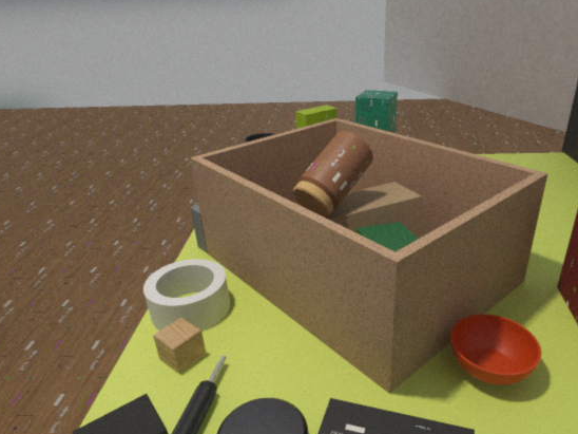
I'm wondering how far the jar seen at (333, 173) is from the block seen at (179, 344).
Answer: 11.2 in
how far away is the block seen at (179, 344) from the camera in this shot
Answer: 20.4 in
Distance of the point at (474, 301) from the lens?
Answer: 21.3 in
If I drew a straight line from the point at (320, 266) to the point at (162, 332), how long would it be?
Answer: 8.0 in
Is it the jar seen at (333, 173) or the point at (320, 266) that's farther from the camera?
Answer: the jar seen at (333, 173)
Measured from the camera, is the point at (305, 225) farther than the point at (525, 259)? Answer yes or no.
Answer: no
Is the camera closer to the point at (321, 197) than to the point at (563, 243)? Answer yes or no.
Answer: yes
